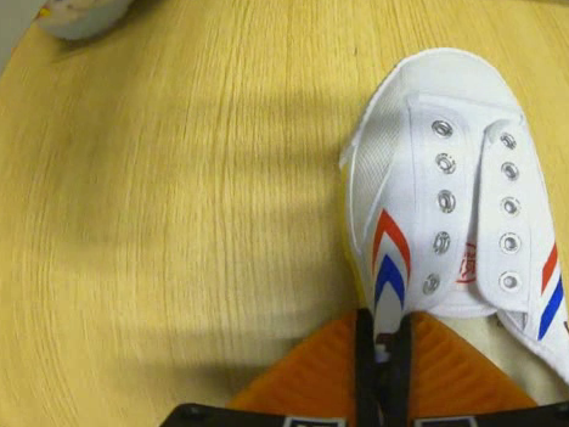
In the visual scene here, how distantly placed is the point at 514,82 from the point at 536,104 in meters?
0.024

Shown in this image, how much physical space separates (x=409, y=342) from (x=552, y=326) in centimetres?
6.7

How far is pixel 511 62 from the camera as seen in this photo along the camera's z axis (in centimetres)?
21.8

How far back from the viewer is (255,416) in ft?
0.259

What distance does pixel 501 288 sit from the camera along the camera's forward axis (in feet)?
0.415

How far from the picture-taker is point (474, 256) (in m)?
0.131

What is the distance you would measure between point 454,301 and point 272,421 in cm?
8.9

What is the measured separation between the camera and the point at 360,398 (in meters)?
0.090

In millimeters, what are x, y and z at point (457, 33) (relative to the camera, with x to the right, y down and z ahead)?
(121, -145, 229)

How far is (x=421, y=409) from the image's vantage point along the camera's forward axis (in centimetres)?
8.2

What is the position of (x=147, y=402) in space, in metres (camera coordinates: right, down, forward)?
(-0.083, 0.123, 0.188)

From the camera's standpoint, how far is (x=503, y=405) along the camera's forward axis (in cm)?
7.6

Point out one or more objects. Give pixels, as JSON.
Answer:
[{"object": "white shoe", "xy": [455, 196]}, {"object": "wooden floor", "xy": [150, 184]}]

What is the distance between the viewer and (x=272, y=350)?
0.622ft
